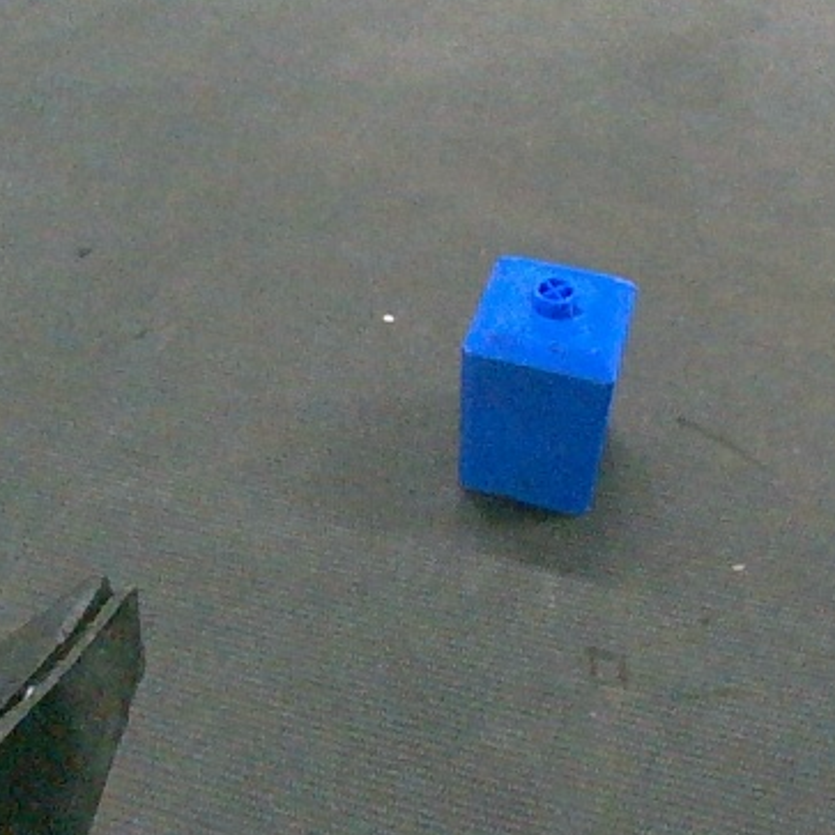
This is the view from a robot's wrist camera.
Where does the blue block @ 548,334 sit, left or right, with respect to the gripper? right
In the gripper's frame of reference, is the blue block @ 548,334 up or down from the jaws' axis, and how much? Move 6 cm down.
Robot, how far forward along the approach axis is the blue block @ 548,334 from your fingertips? Around 17 cm forward.
